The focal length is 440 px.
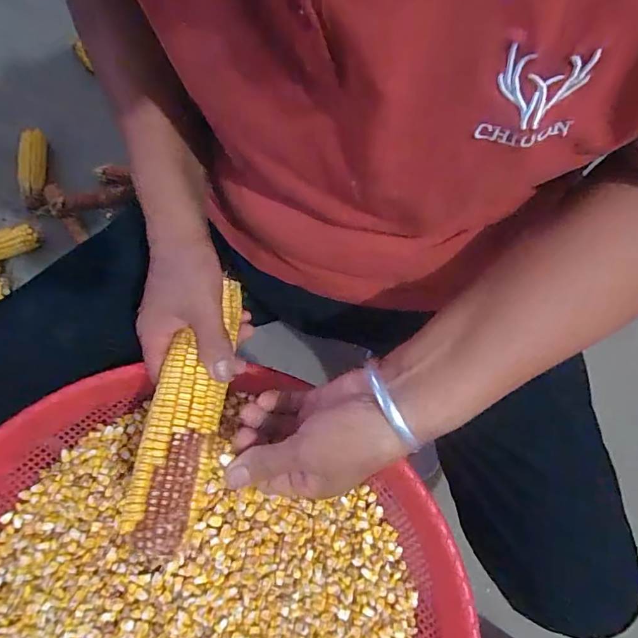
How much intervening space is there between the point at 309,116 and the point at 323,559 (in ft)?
1.16

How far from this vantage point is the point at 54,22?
5.367 feet

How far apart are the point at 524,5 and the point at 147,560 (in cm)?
44.3

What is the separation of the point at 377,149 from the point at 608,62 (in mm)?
95

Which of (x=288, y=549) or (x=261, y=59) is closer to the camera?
(x=261, y=59)

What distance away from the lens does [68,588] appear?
37.5cm

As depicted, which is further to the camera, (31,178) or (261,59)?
(31,178)

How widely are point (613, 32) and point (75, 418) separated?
44.6cm

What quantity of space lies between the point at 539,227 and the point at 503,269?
0.03 metres

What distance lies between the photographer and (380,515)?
1.340 ft

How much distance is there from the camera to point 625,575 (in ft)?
1.31

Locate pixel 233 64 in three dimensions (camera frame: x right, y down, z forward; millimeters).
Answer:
(-42, -125, 224)

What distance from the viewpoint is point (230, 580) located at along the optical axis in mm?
362

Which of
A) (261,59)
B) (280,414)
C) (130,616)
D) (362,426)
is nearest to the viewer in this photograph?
(261,59)

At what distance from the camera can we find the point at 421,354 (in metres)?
0.27

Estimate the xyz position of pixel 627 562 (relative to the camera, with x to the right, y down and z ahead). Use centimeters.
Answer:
(28.5, 22.5, 40.3)

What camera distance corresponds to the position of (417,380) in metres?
0.26

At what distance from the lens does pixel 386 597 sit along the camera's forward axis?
1.283 ft

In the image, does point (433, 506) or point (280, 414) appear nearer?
point (280, 414)

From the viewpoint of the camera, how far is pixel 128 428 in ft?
1.36

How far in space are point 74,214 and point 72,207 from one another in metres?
0.01

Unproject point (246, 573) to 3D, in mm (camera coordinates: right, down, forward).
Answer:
(-61, 215, 367)

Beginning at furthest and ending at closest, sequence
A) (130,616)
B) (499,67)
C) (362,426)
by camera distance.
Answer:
(130,616), (362,426), (499,67)
